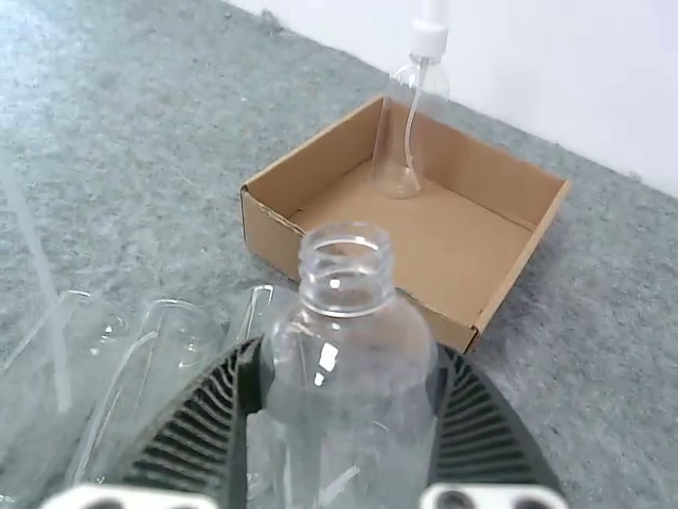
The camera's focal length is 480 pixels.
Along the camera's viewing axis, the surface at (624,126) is 415 mm out.
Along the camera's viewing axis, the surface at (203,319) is 275 mm out.
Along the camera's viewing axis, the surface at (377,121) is 374 mm out.
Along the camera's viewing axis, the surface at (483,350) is 285 mm out.
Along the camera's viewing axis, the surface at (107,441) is 224 mm out.
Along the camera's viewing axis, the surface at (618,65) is 392 mm out.
